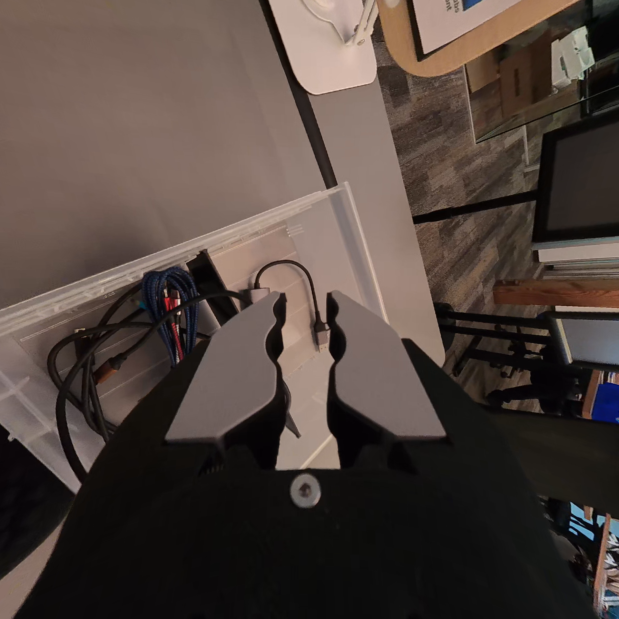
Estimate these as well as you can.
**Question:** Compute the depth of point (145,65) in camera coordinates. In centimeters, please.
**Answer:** 22.5

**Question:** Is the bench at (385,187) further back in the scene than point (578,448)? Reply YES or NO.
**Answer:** NO

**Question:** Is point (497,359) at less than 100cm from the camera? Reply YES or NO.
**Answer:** NO

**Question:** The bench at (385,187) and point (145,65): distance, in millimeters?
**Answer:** 336

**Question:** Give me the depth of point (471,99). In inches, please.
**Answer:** 81.1

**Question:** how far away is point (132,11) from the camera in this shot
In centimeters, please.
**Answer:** 21.7

